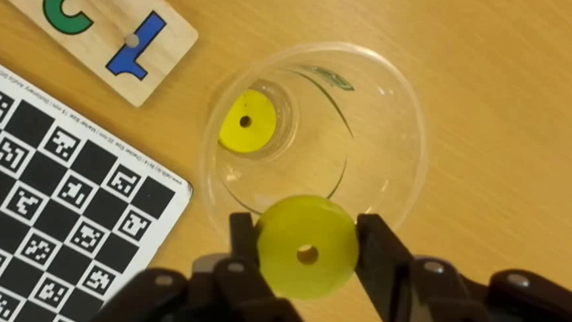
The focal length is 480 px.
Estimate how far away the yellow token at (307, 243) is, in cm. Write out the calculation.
True size ≈ 3.6 cm
Opposite edges: (301, 196), (315, 297)
Apparent size = √((315 − 301)² + (297 − 196)²) = 102 px
Depth = focal length × true size ÷ apparent size = 480 × 3.6 ÷ 102 = 16.9 cm
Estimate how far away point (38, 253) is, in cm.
28.0
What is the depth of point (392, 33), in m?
0.293
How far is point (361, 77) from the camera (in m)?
0.298
